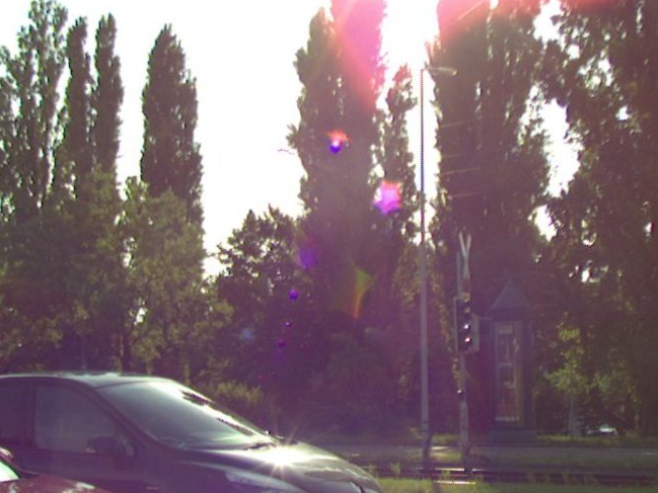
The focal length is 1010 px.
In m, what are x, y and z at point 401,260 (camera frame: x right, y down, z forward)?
(3.89, 0.82, 55.94)

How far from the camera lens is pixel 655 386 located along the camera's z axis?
4115cm

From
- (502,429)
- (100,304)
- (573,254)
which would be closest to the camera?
(502,429)

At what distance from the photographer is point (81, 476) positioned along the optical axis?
4.61 meters

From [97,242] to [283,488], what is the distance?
3909 centimetres

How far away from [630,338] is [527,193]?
22.3ft

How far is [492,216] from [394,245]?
10.3 meters

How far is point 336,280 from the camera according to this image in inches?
2004

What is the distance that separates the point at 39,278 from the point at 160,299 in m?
5.17

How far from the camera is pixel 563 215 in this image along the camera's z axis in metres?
41.6

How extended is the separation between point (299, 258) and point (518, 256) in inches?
494

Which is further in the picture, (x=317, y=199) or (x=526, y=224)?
(x=317, y=199)

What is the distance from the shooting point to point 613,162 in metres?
38.5

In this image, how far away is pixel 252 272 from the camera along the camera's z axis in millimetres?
59932

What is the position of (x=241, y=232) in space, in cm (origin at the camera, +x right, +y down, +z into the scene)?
(-549, -85, 6326)

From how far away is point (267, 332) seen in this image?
63.0 metres

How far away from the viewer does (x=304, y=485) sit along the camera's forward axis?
6.38 meters

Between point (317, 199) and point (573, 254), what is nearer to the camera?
point (573, 254)

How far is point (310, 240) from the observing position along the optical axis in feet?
168

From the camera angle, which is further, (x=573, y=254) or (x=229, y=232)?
(x=229, y=232)

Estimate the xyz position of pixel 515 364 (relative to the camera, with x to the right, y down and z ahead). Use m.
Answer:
(6.09, 3.81, 33.58)

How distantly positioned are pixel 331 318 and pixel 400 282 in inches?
228

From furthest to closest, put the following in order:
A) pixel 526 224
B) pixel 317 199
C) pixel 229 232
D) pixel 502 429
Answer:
pixel 229 232, pixel 317 199, pixel 526 224, pixel 502 429
